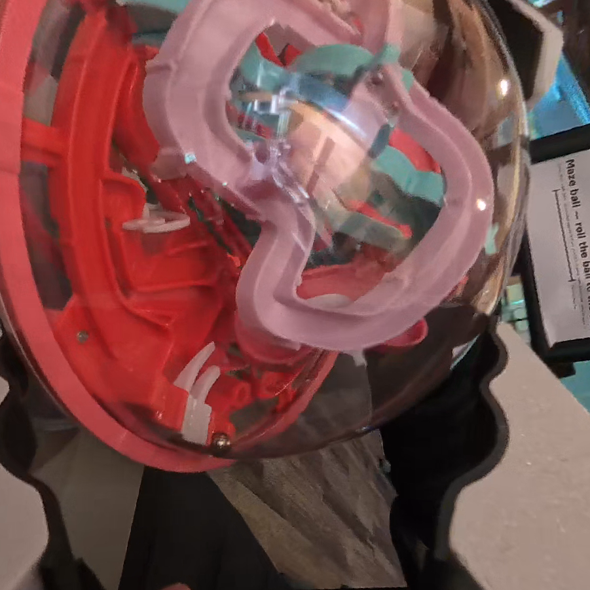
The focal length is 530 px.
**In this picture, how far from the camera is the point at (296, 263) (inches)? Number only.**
4.1

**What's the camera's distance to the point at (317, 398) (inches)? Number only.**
4.7

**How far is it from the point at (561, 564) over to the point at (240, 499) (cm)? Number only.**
183.1

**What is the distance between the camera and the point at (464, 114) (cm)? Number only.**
12.6

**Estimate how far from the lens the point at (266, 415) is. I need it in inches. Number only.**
4.6

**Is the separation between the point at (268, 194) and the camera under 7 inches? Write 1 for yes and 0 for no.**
1

